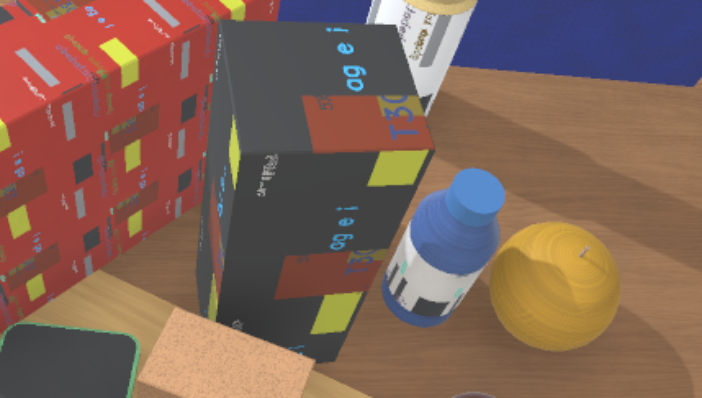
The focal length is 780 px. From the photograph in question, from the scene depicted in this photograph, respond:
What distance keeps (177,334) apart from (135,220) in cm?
13.0

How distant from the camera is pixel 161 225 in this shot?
49.4 centimetres

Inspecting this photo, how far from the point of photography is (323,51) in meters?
0.319

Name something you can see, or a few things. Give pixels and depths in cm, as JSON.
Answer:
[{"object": "bottle", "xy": [444, 249], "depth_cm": 42.9}, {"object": "box", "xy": [35, 133], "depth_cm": 34.4}]

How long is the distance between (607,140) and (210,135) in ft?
1.259

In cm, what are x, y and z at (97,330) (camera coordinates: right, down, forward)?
(-14.3, 7.4, 44.3)

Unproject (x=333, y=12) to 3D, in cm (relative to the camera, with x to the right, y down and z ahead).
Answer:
(-2.2, -23.1, 97.4)

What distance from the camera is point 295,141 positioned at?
0.289 metres

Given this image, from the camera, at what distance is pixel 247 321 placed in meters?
0.397

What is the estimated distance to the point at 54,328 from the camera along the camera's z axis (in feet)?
1.435

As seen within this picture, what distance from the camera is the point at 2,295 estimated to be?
1.351 feet

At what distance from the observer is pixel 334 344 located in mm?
446

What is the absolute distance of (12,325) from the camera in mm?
435
